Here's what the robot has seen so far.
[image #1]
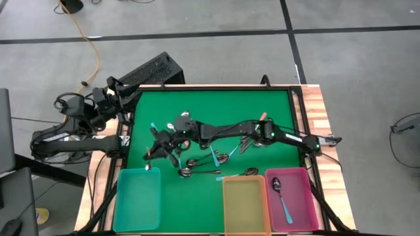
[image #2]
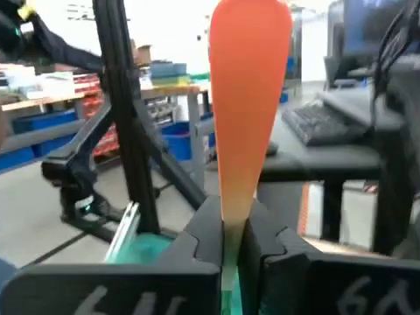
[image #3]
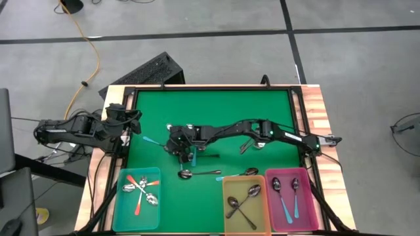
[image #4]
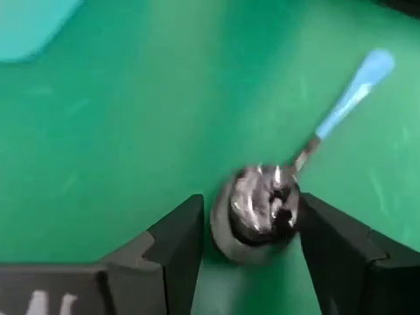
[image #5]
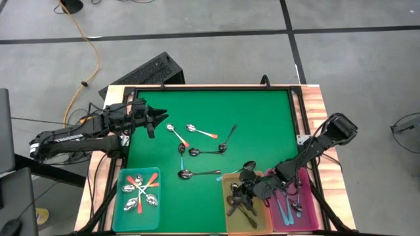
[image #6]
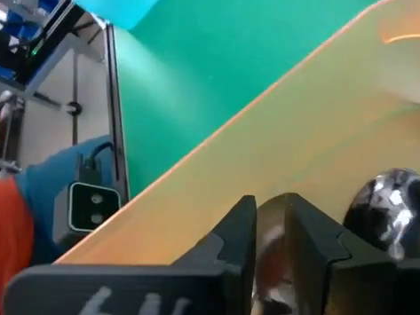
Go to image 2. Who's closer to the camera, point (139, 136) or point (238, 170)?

point (238, 170)

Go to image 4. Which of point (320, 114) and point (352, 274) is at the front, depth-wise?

That would be point (352, 274).

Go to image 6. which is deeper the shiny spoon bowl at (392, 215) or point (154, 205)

Point (154, 205), I'd say.

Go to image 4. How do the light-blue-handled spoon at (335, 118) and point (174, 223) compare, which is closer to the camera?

It looks like point (174, 223) is nearer.

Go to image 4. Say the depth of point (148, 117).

Roughly 13 cm from the viewpoint.

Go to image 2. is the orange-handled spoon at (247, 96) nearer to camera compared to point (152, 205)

Yes

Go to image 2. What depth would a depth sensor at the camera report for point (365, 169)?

62 cm from the camera.

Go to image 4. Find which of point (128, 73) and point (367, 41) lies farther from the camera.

Point (367, 41), I'd say.

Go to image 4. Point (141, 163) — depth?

About 12 cm.

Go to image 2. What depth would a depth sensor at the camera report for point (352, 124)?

76 cm or so.

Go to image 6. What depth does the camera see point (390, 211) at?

Estimated at 11 cm.

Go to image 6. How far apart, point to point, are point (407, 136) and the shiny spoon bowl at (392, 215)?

Estimated: 5 cm.

